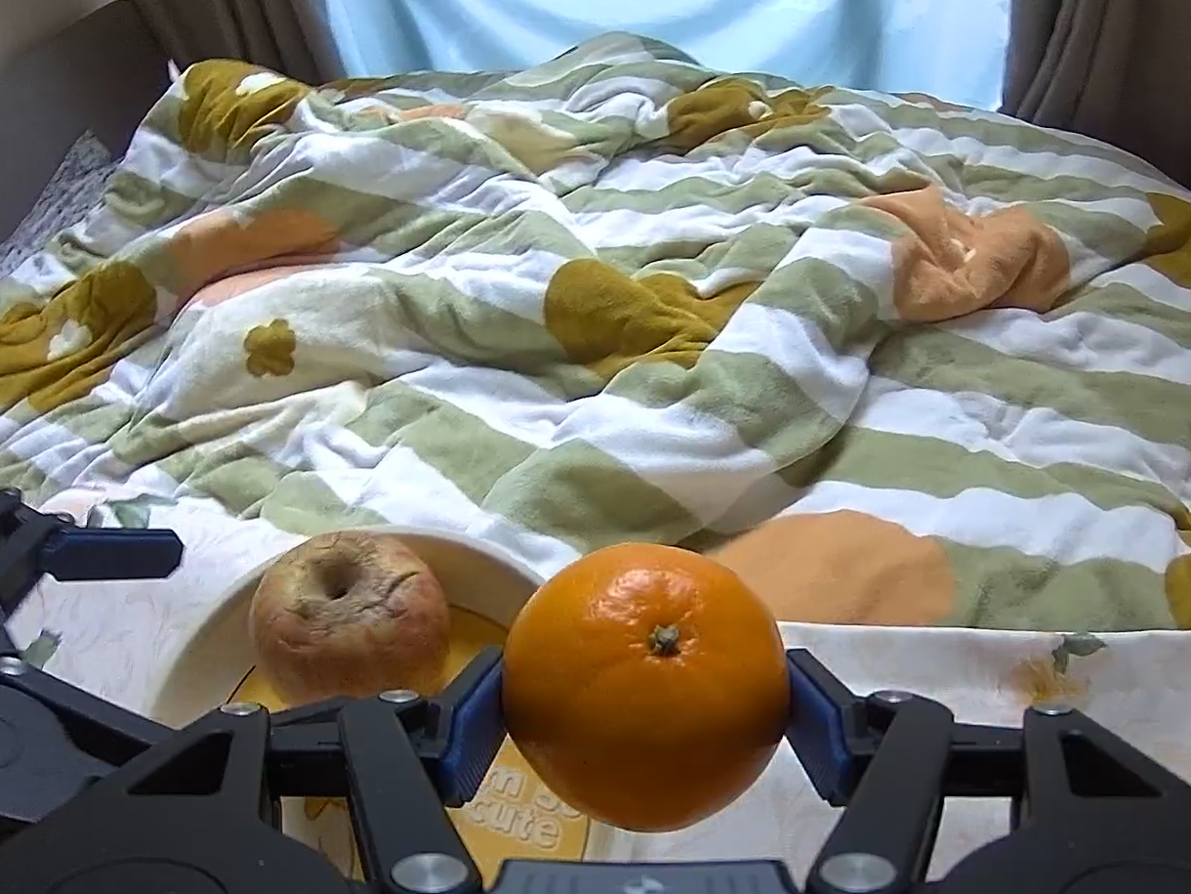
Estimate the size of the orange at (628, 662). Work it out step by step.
True span: about 5.0 cm
Edges: (558, 575), (737, 796)
Span in pixels = sqrt((737 - 558)^2 + (796 - 575)^2) = 284 px
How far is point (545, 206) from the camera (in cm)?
72.0
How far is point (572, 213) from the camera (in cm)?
78.7
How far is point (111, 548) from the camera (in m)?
0.20
